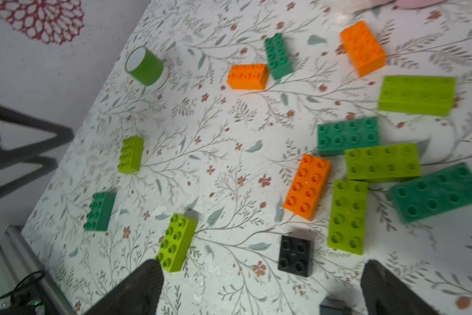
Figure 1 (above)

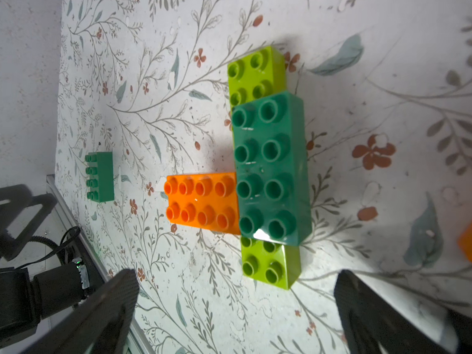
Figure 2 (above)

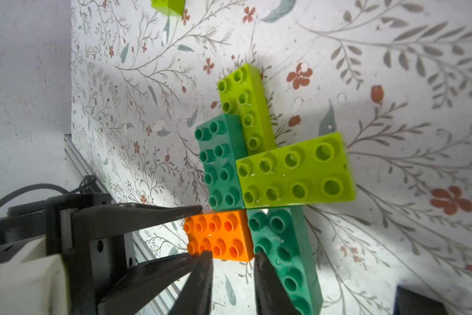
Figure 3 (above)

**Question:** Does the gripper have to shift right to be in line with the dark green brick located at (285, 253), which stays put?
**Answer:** Yep

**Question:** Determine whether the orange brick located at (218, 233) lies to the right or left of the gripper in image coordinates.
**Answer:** Left

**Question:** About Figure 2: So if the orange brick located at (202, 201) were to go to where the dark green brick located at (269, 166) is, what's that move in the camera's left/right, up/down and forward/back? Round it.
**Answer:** 0.04 m to the right; 0.02 m up; 0.03 m back

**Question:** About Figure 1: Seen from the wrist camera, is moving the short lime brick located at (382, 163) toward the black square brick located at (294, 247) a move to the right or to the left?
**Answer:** Left

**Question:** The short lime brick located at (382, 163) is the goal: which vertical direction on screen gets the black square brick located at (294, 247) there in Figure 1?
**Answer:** Up

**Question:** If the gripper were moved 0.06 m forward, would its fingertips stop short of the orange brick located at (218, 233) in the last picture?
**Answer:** Nope

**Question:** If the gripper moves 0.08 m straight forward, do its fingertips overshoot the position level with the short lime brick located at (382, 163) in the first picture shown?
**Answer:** Nope

